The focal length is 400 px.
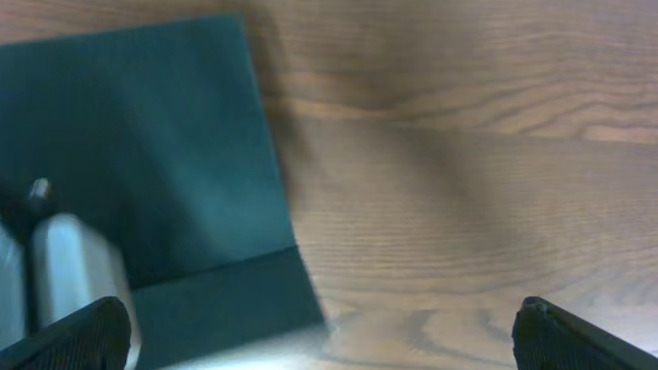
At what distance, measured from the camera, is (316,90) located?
38.7cm

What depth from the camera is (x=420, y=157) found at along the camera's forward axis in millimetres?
403

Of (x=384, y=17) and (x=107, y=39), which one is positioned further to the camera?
(x=384, y=17)

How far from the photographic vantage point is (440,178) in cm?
40.6

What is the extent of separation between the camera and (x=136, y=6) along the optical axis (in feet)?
1.176

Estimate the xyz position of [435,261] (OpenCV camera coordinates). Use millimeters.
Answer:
(105, 76, 397)

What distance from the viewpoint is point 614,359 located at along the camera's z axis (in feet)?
0.228

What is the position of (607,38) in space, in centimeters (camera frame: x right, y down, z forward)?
(32.1, -16.9, 46.3)

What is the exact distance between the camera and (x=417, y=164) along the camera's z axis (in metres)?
0.402

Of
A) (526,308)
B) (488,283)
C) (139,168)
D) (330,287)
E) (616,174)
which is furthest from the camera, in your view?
(616,174)

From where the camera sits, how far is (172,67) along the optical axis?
0.270 metres

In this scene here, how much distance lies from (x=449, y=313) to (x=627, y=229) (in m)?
0.231

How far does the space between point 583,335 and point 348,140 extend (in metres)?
0.322

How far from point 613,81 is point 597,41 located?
1.96 inches

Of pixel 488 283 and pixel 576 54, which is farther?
pixel 576 54

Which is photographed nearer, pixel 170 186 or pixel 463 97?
pixel 170 186

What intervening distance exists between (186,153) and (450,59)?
293 millimetres

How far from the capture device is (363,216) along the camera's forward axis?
15.20 inches

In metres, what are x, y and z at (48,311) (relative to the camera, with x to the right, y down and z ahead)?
(-0.070, 0.032, 0.097)

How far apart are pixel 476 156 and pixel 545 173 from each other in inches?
3.29

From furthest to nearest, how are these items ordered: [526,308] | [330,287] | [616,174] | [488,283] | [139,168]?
[616,174]
[488,283]
[330,287]
[139,168]
[526,308]

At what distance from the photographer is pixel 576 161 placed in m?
0.440

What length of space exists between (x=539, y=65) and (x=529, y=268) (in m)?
0.222
